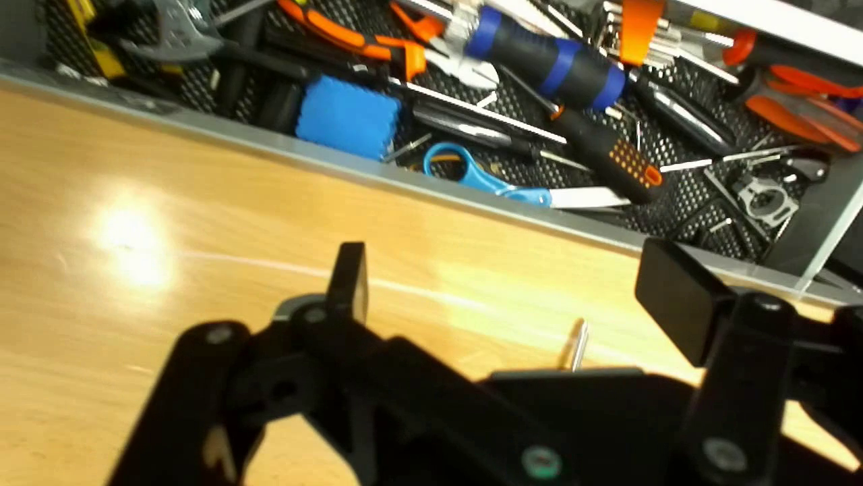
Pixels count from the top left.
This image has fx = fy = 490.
Split the photo with one vertical cut so the blue block @ (348, 115) and the handle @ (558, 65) land in different parts: is the handle in the left or right part?
Answer:
right
If the arm slides the handle to the left in the image, does that move it away from or toward the blue block @ (348, 115)?
Answer:
toward
To back away from the drawer @ (786, 271), should the gripper move toward the right or left side of the image?
Answer:
left
